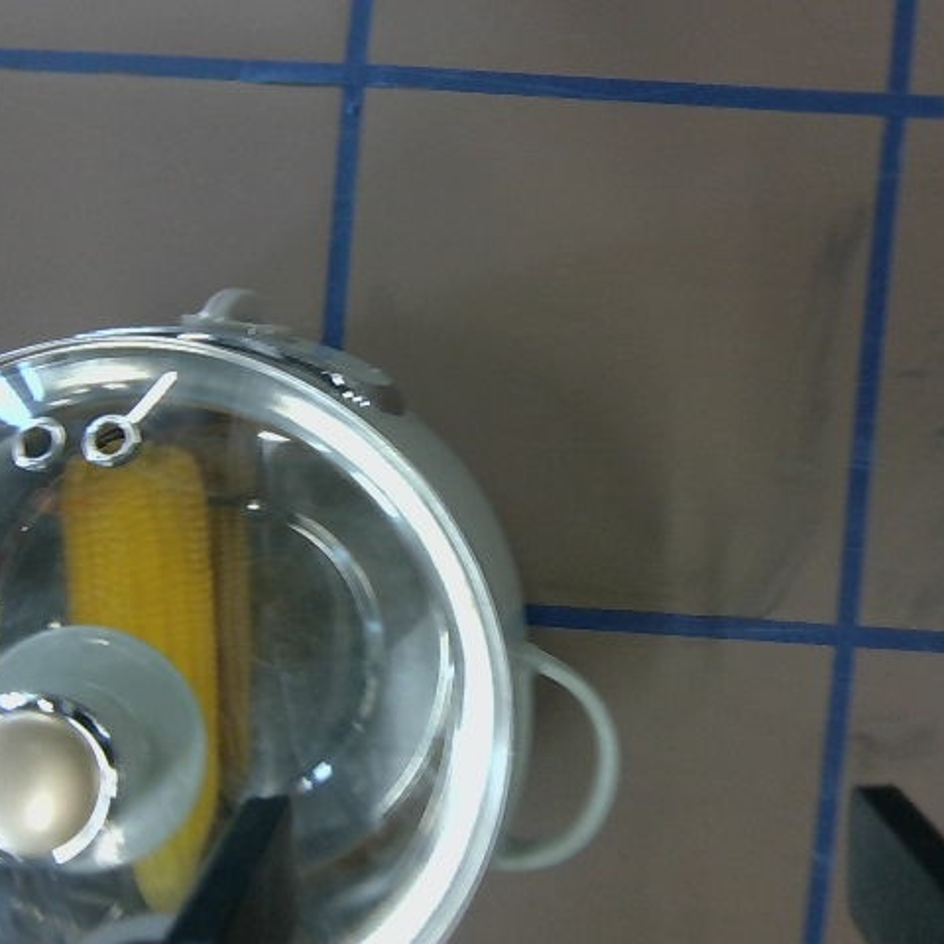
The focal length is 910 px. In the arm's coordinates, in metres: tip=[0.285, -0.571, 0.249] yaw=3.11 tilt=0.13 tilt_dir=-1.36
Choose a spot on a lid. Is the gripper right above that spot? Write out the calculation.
Lid: at (170, 594)
Going straight down, the gripper lands at: (543, 622)
Gap right in the picture ~ -0.130 m
Gap up in the picture ~ 0.023 m
Picture right, in the arm's axes = (cos(yaw), sin(yaw)) = (cos(3.11), sin(3.11)) = (-1.000, 0.032)
Picture up, in the arm's axes = (-sin(yaw), cos(yaw)) = (-0.032, -1.000)
Move = gap right * picture right + gap up * picture up = -0.130 * (-1.000, 0.032) + 0.023 * (-0.032, -1.000) = (0.129, -0.027) m
New position = tip + move = (0.285, -0.571) + (0.129, -0.027) = (0.414, -0.598) m
Distance to move = sqrt(0.129**2 + (-0.027)**2) = 0.132 m
Lined up (within 0.02 m)? 0.132 >= 0.02, so no
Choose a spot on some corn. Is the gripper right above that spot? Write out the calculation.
Corn: at (134, 516)
Going straight down, the gripper lands at: (543, 622)
Gap right in the picture ~ -0.141 m
Gap up in the picture ~ 0.051 m
Picture right, in the arm's axes = (cos(yaw), sin(yaw)) = (cos(3.11), sin(3.11)) = (-1.000, 0.032)
Picture up, in the arm's axes = (-sin(yaw), cos(yaw)) = (-0.032, -1.000)
Move = gap right * picture right + gap up * picture up = -0.141 * (-1.000, 0.032) + 0.051 * (-0.032, -1.000) = (0.139, -0.056) m
New position = tip + move = (0.285, -0.571) + (0.139, -0.056) = (0.424, -0.627) m
Distance to move = sqrt(0.139**2 + (-0.056)**2) = 0.150 m
Lined up (within 0.02 m)? 0.150 >= 0.02, so no
